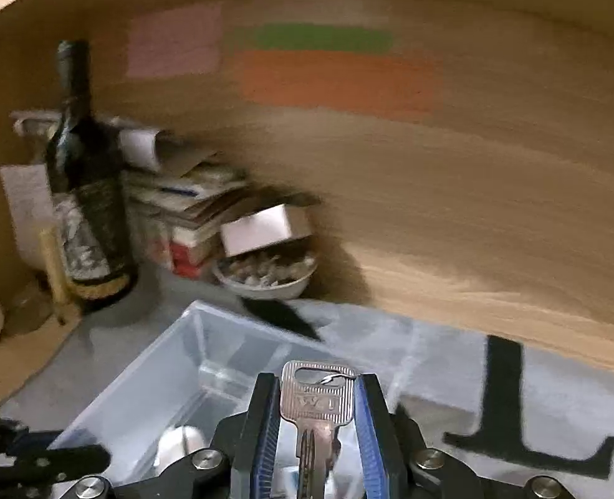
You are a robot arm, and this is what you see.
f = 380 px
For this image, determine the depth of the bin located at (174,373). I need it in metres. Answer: Its depth is about 0.263 metres.
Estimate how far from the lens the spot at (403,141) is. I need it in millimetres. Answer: Maybe 362 millimetres.
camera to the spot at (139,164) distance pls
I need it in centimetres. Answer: About 34.8 centimetres.
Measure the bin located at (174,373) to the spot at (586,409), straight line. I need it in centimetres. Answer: Somewhere around 36.6 centimetres.
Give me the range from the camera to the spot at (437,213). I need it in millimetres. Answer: It's roughly 378 millimetres from the lens.
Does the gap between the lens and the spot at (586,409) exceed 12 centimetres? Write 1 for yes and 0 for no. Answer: 1
